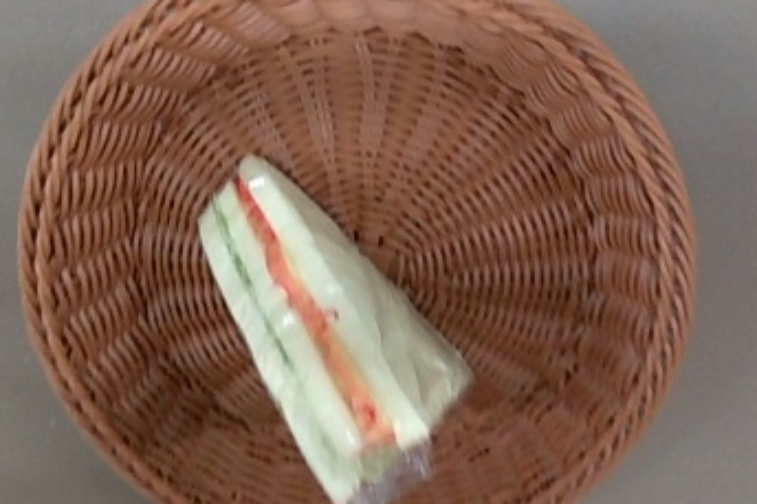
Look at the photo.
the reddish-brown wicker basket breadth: 28.7 centimetres
